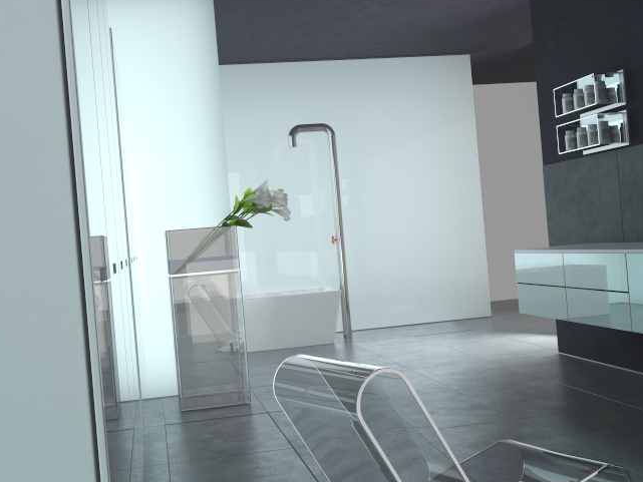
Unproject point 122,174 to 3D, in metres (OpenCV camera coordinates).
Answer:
(-1.09, -0.36, 4.87)

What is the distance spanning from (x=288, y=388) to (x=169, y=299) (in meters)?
4.86

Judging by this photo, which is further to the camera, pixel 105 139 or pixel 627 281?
pixel 627 281

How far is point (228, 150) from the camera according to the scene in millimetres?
12036

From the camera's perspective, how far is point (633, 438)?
524 centimetres

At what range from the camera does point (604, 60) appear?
7475mm

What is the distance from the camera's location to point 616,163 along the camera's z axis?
7.39 meters

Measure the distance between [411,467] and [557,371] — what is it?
4609mm

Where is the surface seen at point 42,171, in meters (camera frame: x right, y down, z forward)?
(-0.52, -0.13, 1.66)

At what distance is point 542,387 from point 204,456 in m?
2.86

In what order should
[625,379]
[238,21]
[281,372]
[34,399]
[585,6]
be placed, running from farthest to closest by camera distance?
[238,21] → [585,6] → [625,379] → [281,372] → [34,399]

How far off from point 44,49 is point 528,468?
277cm

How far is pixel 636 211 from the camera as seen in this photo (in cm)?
715

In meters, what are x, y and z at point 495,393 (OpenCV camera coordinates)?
(1.36, 1.20, 6.98)

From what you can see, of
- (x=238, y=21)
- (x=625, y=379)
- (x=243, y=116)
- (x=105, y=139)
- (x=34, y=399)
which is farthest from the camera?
(x=243, y=116)

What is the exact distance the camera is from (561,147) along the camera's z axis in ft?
25.8

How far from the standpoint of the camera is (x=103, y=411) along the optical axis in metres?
1.68

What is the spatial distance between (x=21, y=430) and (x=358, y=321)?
35.4 feet

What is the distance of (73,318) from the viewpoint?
1668 millimetres

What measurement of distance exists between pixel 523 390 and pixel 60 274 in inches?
230

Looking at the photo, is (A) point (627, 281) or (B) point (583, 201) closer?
(A) point (627, 281)

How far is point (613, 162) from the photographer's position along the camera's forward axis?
7.43 m

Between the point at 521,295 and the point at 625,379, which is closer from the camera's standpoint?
the point at 625,379
